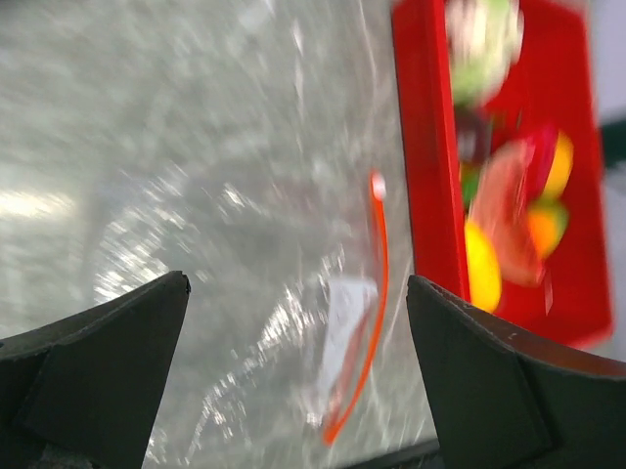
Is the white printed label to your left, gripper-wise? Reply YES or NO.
NO
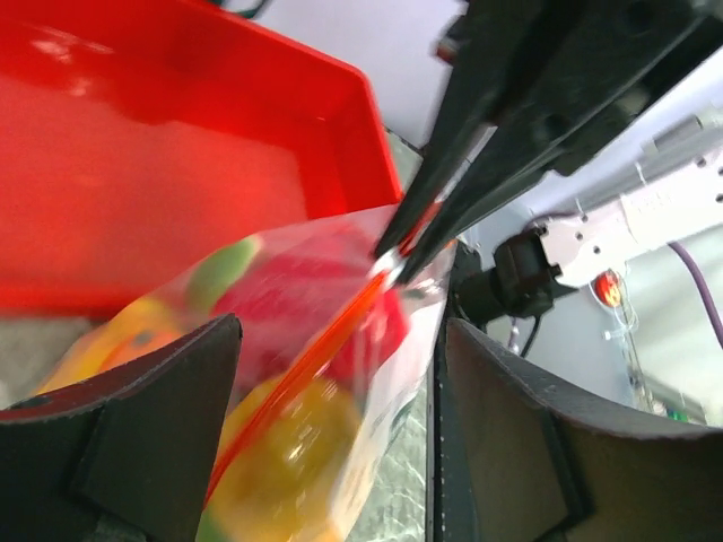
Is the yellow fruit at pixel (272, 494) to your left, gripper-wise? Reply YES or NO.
YES
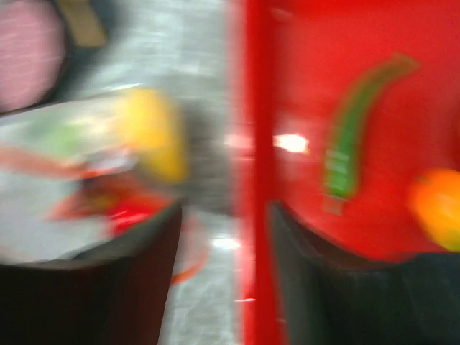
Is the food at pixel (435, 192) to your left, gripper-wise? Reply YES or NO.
NO
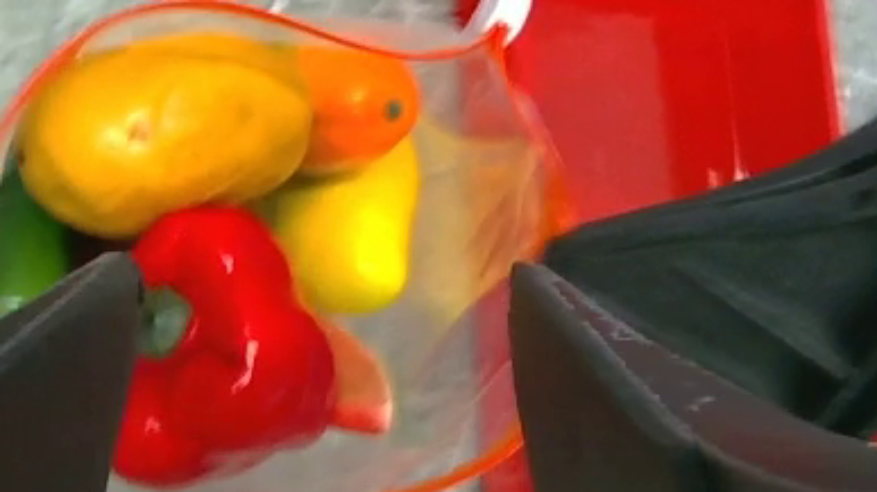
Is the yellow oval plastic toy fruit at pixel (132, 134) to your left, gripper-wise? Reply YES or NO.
YES
